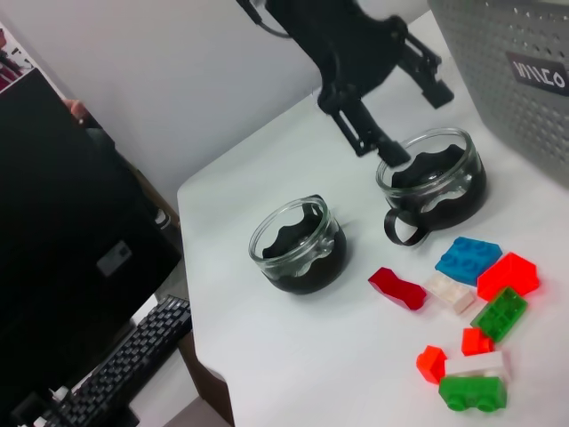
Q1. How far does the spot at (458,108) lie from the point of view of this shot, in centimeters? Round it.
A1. ~53 cm

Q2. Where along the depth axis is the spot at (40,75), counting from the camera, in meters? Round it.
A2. ~0.66 m

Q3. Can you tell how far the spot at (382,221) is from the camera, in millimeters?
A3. ~467 mm

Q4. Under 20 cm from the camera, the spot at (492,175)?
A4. no

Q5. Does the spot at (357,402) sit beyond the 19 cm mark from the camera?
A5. yes

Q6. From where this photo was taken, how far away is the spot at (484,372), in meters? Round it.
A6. ~0.30 m

